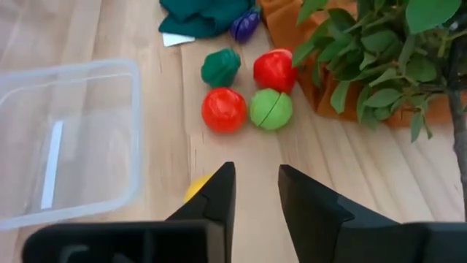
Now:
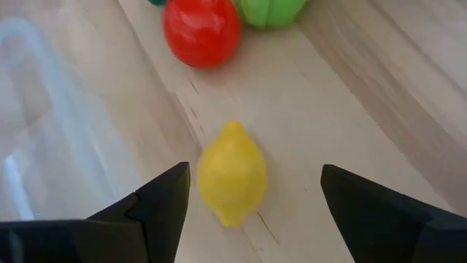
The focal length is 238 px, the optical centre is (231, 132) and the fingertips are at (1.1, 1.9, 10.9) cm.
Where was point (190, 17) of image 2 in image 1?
[220, 102]
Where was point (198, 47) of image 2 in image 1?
[218, 120]
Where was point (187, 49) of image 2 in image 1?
[211, 117]
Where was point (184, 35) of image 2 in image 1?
[213, 110]
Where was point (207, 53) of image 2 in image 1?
[221, 125]
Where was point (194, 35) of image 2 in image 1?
[218, 113]
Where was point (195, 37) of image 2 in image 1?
[218, 114]
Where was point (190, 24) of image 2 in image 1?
[219, 106]
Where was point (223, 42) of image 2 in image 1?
[232, 123]
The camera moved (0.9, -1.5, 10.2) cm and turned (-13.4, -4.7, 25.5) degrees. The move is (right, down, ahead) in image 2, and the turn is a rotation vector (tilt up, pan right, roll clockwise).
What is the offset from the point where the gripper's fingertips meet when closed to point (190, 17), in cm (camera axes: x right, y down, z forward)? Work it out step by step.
Same point in image 1: (220, 102)
Lens distortion: small
Without the rotation = (220, 102) rotated by (13.4, 4.7, -25.5) degrees = (214, 49)
Parallax in y = 49 - 17 = 32 px
Pixels from centre = 49 - 132 = -83 px
Depth = (focal length · move down - pixels from centre · move ahead) / parallax = (238 · (-1.5) - (-83) · 10.2) / 32 = (-357 - (-846.6)) / 32 = 489.6 / 32 = 15.3 cm
Right of the camera = (x - centre x) · depth / focal length = (190 - 231) · 15.3 / 238 = -2.6 cm
Down from the camera = (y - centre y) · depth / focal length = (17 - 132) · 15.3 / 238 = -7.4 cm
Offset = (right, down, depth) - fingertips = (-2.6, -7.4, 15.3) - (1.1, 1.9, 10.9) = (-3.7, -9.3, 4.4) cm
Between the fingers? no
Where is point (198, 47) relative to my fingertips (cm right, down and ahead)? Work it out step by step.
Same point in image 1: (218, 120)
Lens distortion: small
Without the rotation = (218, 120) rotated by (13.4, 4.7, -25.5) degrees = (220, 67)
Parallax in x = 220 - 198 = 22 px
Pixels from centre = 220 - 231 = -11 px
Depth = (focal length · move right - pixels from centre · move ahead) / parallax = (238 · 0.9 - (-11) · 10.2) / 22 = (214.2 - (-112.2)) / 22 = 326.4 / 22 = 14.8 cm
Right of the camera = (x - centre x) · depth / focal length = (198 - 231) · 14.8 / 238 = -2.1 cm
Down from the camera = (y - centre y) · depth / focal length = (47 - 132) · 14.8 / 238 = -5.3 cm
Offset = (right, down, depth) - fingertips = (-2.1, -5.3, 14.8) - (1.1, 1.9, 10.9) = (-3.2, -7.2, 3.9) cm
Between the fingers? no
